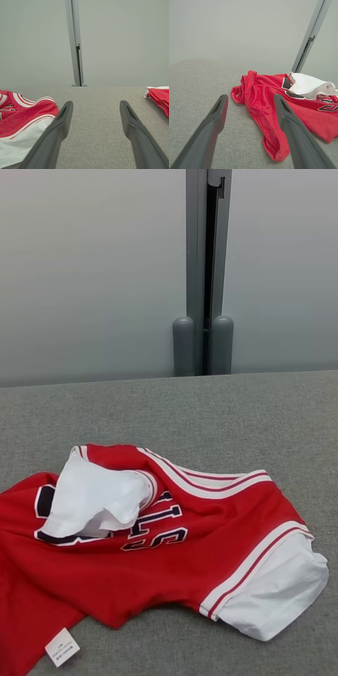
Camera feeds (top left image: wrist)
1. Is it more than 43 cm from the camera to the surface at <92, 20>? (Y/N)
Y
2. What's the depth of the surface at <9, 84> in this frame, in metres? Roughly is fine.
Depth: 0.92 m.
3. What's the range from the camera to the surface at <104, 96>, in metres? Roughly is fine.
The depth is 0.39 m.
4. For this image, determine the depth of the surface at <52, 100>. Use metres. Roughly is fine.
Looks like 0.32 m.
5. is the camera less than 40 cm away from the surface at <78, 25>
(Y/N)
N
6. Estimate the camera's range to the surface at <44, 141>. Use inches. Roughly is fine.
It's 3 in away.
